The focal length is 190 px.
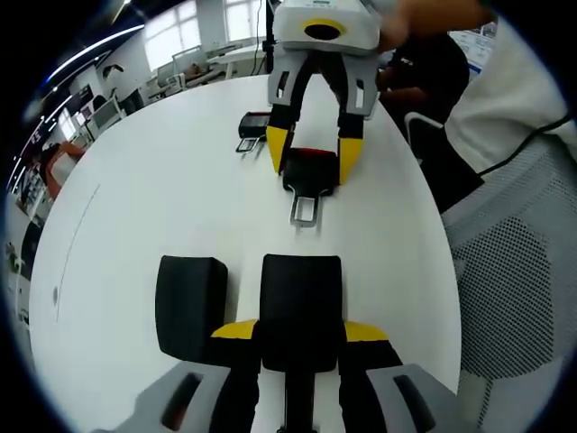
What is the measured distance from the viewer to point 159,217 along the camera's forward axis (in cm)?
16.7

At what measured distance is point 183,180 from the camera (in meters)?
0.193

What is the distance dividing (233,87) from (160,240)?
0.440 metres

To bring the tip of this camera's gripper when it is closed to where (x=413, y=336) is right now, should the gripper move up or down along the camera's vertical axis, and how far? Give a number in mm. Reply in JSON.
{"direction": "down", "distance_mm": 25}

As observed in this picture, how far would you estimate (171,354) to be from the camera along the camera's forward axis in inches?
3.49

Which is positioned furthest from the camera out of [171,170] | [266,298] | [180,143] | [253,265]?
[180,143]

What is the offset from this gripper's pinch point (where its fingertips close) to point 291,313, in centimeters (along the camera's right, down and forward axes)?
(-0.6, -1.4, -2.0)

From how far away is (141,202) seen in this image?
0.180m

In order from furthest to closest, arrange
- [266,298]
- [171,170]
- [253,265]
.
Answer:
[171,170], [253,265], [266,298]

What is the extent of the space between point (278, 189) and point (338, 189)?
0.059 meters

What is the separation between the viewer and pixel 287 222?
0.163m

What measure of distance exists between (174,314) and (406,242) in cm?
19.4

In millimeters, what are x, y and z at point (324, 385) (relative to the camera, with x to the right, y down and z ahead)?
(19, 107, 99)

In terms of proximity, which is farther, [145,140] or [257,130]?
[145,140]

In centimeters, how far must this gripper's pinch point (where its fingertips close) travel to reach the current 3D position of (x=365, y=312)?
4.8

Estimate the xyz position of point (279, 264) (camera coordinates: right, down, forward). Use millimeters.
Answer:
(-10, 20, 111)

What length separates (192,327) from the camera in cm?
9.7

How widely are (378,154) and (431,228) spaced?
114mm

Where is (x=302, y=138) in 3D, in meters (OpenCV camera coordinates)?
(0.008, -0.119, 0.227)

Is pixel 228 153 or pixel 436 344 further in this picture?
pixel 228 153

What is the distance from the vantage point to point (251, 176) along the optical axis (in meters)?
0.192

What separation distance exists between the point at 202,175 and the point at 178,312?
0.508ft

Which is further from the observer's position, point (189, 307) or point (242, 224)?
point (242, 224)

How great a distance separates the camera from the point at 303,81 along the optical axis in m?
0.138

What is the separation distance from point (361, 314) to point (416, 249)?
80 mm

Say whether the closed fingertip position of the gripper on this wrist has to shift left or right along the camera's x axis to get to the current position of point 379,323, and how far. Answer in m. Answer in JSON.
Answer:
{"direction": "right", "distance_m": 0.058}

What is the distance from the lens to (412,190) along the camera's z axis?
184mm
